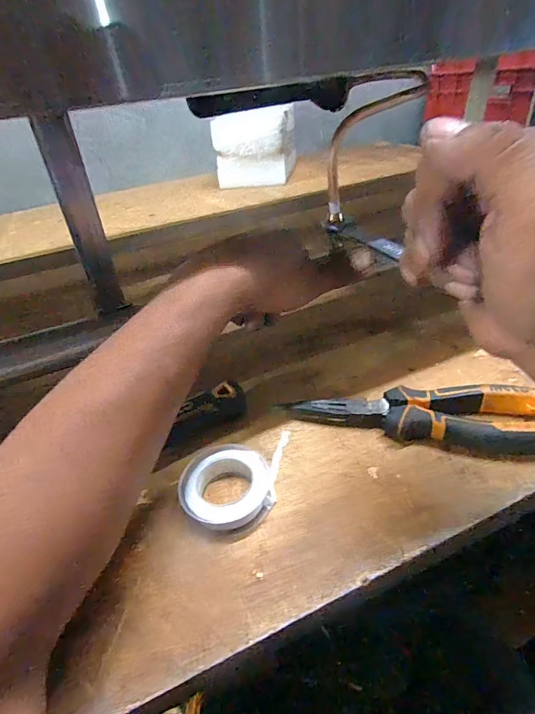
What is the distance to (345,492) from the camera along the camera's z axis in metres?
0.27

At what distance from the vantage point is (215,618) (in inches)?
8.31

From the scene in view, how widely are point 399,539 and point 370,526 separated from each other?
0.72 inches

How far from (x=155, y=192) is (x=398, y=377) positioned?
1.02m

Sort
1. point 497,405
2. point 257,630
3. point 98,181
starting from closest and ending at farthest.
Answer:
1. point 257,630
2. point 497,405
3. point 98,181

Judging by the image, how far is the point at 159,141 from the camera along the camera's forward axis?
1.16 metres

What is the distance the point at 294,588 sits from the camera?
0.718ft

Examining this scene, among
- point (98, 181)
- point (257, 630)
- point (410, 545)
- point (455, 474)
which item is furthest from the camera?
point (98, 181)

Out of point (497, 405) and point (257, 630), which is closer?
point (257, 630)

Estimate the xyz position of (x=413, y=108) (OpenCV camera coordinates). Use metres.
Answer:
(0.487, -0.828, 1.302)

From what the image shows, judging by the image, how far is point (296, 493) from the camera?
0.27m

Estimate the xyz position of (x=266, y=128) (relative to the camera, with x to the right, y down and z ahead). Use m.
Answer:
(-0.001, -0.546, 0.928)

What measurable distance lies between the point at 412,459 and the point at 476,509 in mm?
51

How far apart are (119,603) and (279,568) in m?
0.10

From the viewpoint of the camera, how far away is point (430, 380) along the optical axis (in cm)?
35.1

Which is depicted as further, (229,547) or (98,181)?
(98,181)

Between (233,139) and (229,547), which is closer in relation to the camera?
(229,547)

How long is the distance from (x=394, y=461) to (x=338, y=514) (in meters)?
0.06

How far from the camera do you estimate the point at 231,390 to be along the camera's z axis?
0.33 metres

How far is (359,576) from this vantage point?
0.22 meters

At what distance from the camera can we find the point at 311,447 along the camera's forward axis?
0.30 metres

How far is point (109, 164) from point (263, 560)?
120.6 centimetres

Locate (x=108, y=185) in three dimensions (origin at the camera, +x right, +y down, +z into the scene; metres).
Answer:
(-0.467, -0.503, 1.131)
